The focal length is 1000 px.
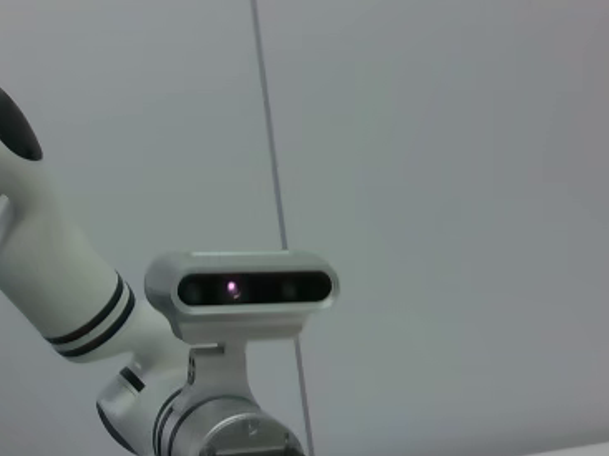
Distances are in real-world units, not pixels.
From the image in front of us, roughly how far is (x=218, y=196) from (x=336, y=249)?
116mm

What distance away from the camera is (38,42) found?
837mm

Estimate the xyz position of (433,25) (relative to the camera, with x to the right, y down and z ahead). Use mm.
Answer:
(114, -179, 900)

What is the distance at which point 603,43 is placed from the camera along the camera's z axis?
0.929 m

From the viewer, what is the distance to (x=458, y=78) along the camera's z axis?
0.907 meters

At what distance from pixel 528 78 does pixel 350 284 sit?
0.244m

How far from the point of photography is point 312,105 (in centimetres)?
88.4

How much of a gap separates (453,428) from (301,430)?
0.142 metres

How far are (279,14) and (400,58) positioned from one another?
0.115m

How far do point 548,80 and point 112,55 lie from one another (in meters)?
0.389

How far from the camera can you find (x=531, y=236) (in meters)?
0.930

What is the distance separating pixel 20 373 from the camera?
84.3 cm

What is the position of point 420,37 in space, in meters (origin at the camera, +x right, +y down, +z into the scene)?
(0.102, -0.168, 0.898)

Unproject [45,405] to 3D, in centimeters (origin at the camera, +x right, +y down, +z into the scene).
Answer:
(-22.1, 15.2, 84.9)

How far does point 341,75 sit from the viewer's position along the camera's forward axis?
0.887 metres

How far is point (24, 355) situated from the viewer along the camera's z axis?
842mm

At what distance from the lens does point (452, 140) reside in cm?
91.1

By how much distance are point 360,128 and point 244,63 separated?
117 millimetres
